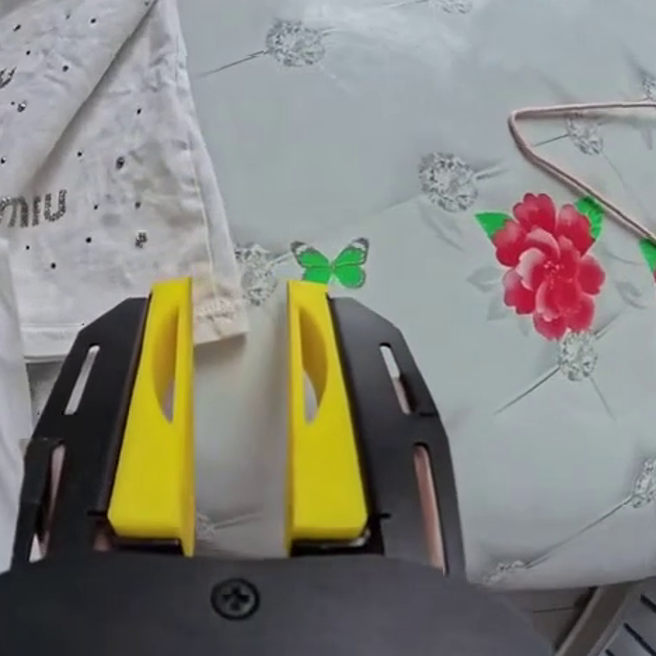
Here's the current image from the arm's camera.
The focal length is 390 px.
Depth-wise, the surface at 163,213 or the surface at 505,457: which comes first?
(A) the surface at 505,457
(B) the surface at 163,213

(B)

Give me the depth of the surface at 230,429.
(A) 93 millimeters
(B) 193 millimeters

(B)

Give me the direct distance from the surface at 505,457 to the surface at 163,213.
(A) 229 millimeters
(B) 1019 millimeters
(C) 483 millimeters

(A)

